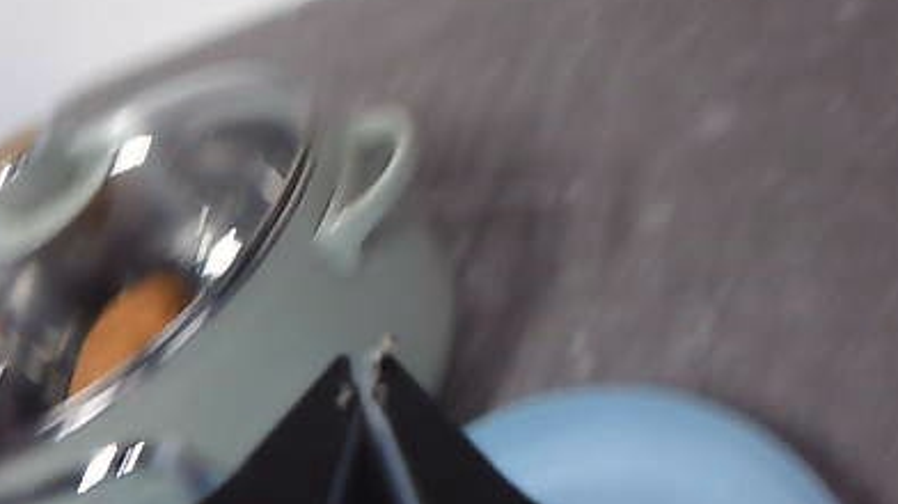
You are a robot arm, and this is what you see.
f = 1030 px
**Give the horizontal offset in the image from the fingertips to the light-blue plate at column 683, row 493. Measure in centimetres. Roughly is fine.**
right 11 cm

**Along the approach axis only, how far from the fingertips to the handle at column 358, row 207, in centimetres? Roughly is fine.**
25 cm

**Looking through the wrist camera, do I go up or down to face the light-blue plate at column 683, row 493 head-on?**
down

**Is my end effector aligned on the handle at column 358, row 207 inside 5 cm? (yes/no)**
no

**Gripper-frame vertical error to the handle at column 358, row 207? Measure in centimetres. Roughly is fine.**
down 8 cm

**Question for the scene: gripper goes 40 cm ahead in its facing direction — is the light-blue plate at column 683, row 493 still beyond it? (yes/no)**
no

